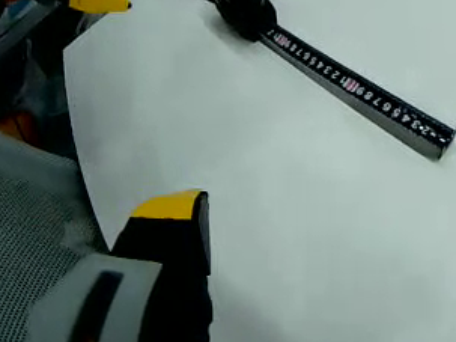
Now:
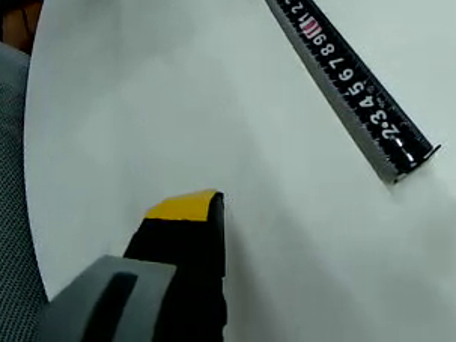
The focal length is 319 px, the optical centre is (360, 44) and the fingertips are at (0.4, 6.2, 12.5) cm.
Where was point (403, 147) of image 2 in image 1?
[436, 136]
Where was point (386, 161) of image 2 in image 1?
[430, 146]
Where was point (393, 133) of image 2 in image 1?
[427, 130]
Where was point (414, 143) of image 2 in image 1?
[442, 131]
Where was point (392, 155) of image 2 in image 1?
[433, 141]
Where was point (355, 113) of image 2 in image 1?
[402, 125]
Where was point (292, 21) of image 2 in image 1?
[336, 84]
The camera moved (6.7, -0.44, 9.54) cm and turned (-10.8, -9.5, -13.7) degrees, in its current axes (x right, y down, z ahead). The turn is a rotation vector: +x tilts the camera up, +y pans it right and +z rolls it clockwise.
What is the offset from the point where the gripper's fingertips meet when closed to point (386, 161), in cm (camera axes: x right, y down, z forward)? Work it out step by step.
Same point in image 1: (430, 146)
Lens distortion: small
With the camera's turn undone = (430, 146) rotated by (10.8, 9.5, 13.7) degrees = (463, 106)
Parallax in x = 463 - 386 = 77 px
Pixels from centre = 463 - 360 = 103 px
Depth = (focal length * move right - pixels from centre * move ahead) / parallax = (319 * 6.7 - 103 * 9.54) / 77 = (2137.3 - 982.62) / 77 = 1154.68 / 77 = 15.0 cm
Right of the camera ~ 1.3 cm
Down from the camera ~ 5.9 cm
From the fingertips = (right, down, depth) - fingertips = (1.3, 5.9, 15.0) - (0.4, 6.2, 12.5) = (0.9, -0.3, 2.5) cm
Between the fingers? no
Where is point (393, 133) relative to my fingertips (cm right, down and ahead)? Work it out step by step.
Same point in image 1: (427, 130)
Lens distortion: small
With the camera's turn undone = (427, 130) rotated by (10.8, 9.5, 13.7) degrees = (465, 90)
Parallax in x = 465 - 393 = 72 px
Pixels from centre = 465 - 360 = 105 px
Depth = (focal length * move right - pixels from centre * move ahead) / parallax = (319 * 6.7 - 105 * 9.54) / 72 = (2137.3 - 1001.7) / 72 = 1135.6 / 72 = 15.8 cm
Right of the camera ~ 1.7 cm
Down from the camera ~ 4.6 cm
From the fingertips = (right, down, depth) - fingertips = (1.7, 4.6, 15.8) - (0.4, 6.2, 12.5) = (1.3, -1.6, 3.3) cm
Between the fingers? no
